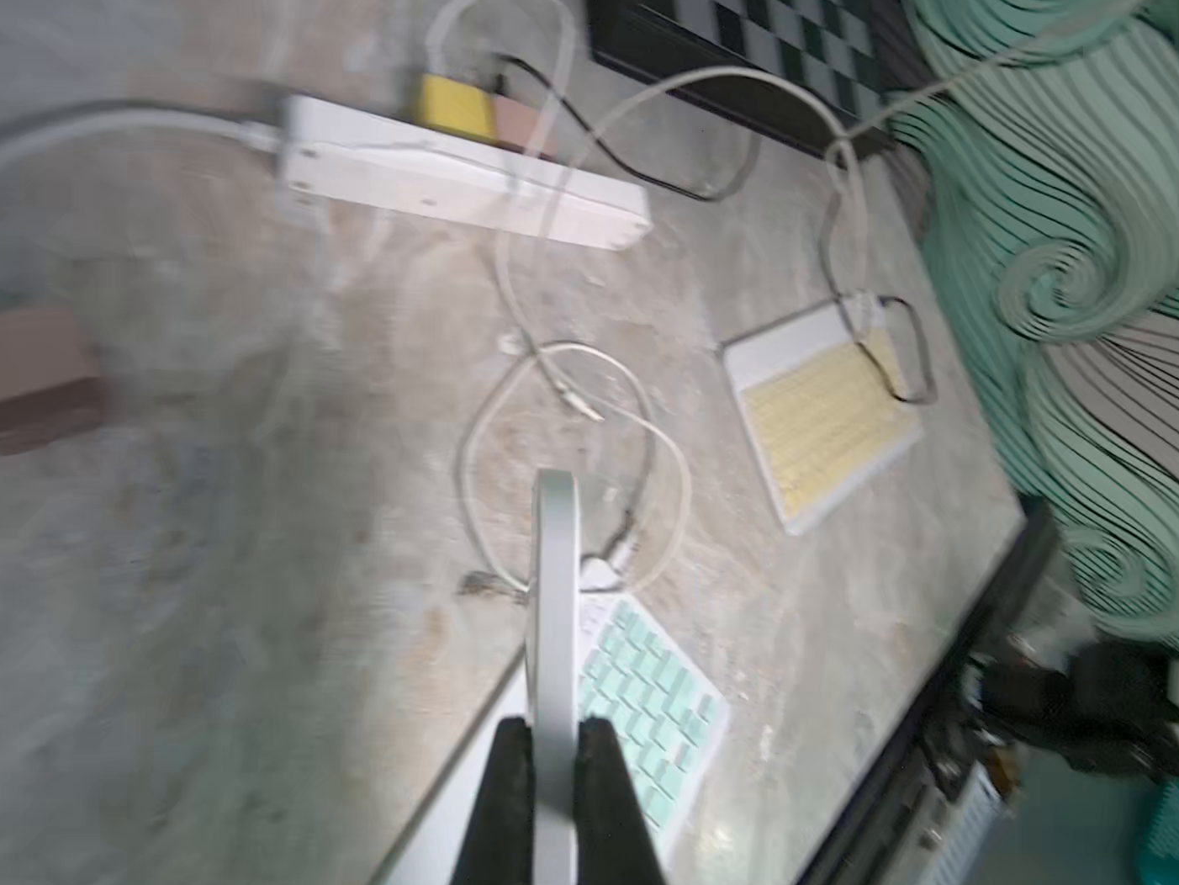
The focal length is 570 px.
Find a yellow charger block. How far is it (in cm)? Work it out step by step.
Pixel: (453, 105)
Edge pixels: (419, 98), (493, 117)
Span in the image = √((493 - 419)² + (117 - 98)²) = 76 px
Real span ≈ 4.4 cm
Distance = focal length · real span / span in the image = 570 · 4.4 / 76 = 33.0 cm
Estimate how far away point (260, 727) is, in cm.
25.4
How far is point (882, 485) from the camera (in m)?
0.532
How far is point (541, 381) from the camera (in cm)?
35.9
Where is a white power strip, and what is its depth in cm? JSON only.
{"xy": [364, 157], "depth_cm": 28.4}
